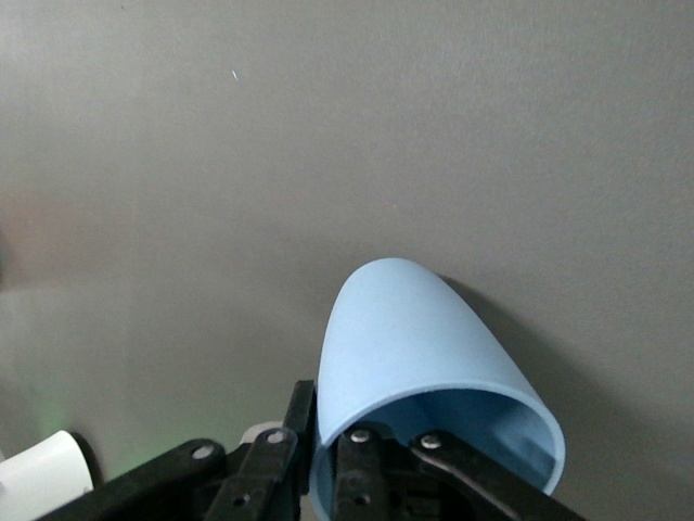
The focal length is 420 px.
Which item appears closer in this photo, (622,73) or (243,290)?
(622,73)

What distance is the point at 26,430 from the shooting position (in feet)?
2.294

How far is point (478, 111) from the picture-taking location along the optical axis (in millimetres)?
203

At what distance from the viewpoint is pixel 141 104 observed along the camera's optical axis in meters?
0.390

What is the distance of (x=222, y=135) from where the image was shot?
32.2cm

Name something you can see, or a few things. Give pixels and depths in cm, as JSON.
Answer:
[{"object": "cup", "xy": [407, 337], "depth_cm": 14.0}]

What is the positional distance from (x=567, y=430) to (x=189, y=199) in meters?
0.317

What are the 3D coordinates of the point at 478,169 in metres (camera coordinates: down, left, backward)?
(-0.047, -0.063, -0.206)

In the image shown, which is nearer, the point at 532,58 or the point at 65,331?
the point at 532,58

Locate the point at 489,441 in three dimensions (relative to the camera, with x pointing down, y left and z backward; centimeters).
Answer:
(6.8, -5.4, -16.2)

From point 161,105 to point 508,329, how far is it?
342 mm

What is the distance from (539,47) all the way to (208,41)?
250 mm

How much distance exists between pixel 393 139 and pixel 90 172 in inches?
15.42

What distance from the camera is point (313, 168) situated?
26.9 centimetres

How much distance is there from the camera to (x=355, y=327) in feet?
0.521

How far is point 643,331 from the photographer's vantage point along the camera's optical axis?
0.560 ft

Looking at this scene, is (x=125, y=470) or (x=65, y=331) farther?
(x=65, y=331)

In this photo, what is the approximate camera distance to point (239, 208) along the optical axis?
31.8 centimetres
